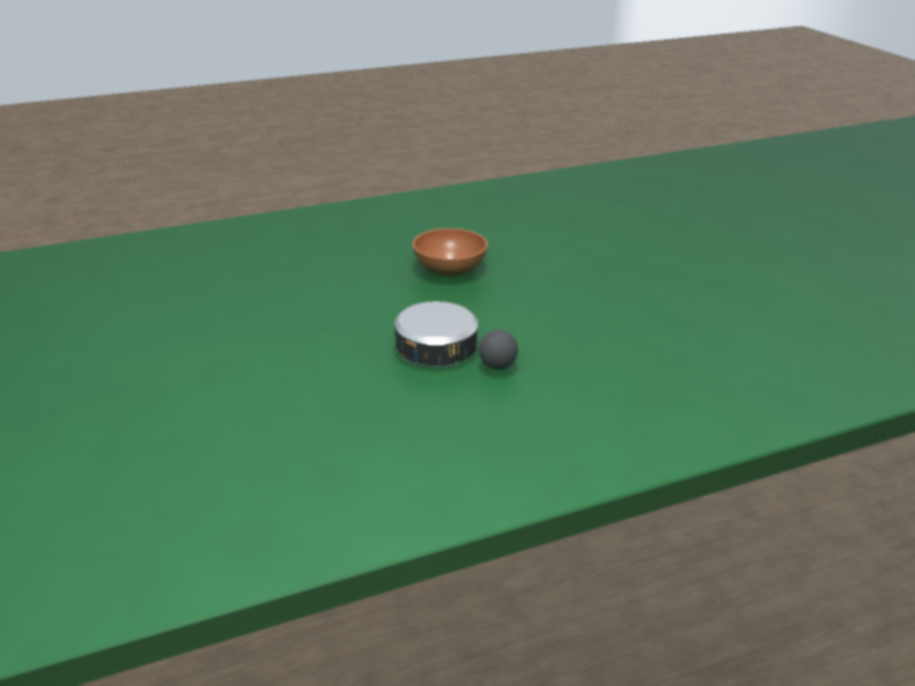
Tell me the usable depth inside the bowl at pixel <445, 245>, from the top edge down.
approximately 32 mm
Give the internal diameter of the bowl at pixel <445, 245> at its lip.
approximately 84 mm
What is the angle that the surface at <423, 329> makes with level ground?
approximately 1 degree
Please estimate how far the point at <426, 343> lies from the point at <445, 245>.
approximately 267 mm
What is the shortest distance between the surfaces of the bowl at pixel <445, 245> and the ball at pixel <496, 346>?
approximately 165 mm
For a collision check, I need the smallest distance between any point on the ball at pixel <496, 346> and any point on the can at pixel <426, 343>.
approximately 9 mm
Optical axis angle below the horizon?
approximately 30 degrees
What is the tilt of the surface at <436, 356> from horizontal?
approximately 90 degrees
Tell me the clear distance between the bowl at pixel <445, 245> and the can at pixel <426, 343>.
approximately 103 mm
